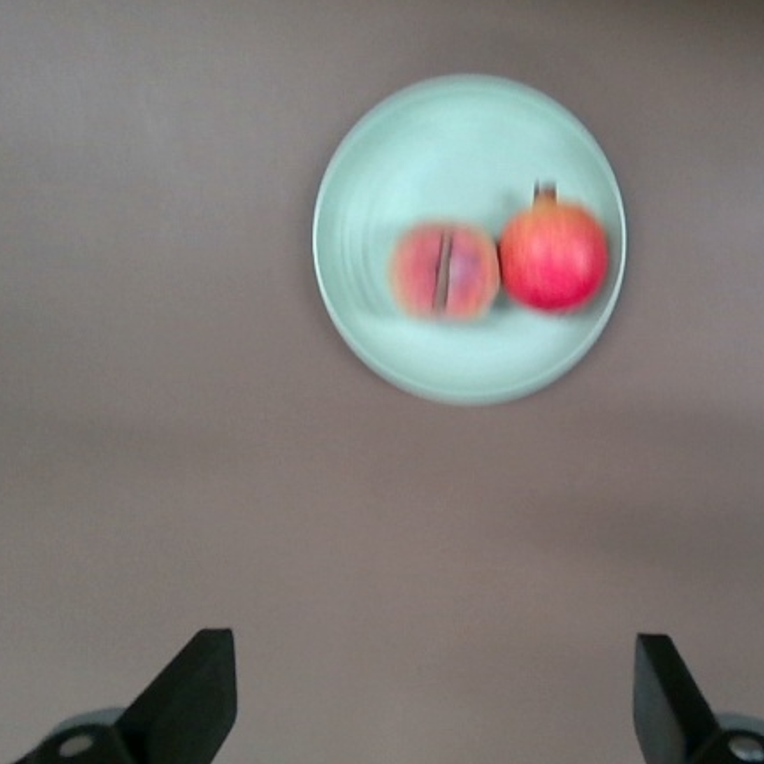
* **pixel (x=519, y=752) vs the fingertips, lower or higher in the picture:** lower
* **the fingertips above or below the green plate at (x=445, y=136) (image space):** below
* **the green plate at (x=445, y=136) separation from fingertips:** 42 cm
